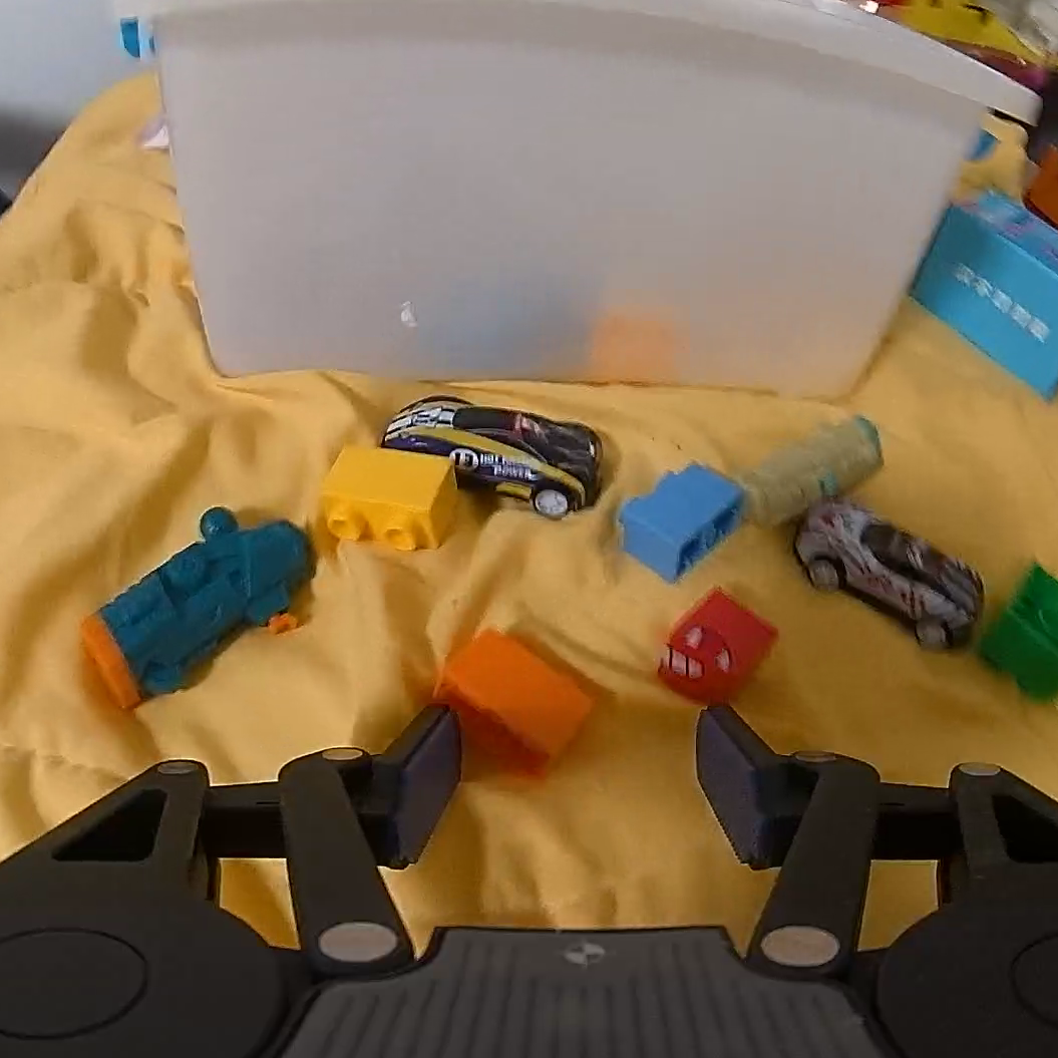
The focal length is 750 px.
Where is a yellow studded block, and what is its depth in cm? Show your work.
Position in the image: (388, 497)
Edges: (389, 550), (400, 451)
Apparent size = sqrt((400 - 389)**2 + (550 - 451)**2) = 100 px
Real size ~ 2.6 cm
Depth = focal length * real size / apparent size = 750 * 2.6 / 100 = 19.5 cm
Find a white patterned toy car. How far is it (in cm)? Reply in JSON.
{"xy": [890, 571], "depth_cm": 20.6}
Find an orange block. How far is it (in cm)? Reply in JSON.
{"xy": [515, 700], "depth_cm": 15.8}
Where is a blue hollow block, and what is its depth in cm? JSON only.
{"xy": [679, 520], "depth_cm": 20.3}
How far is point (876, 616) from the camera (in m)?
0.210
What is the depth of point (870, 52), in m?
0.155
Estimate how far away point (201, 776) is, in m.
0.090
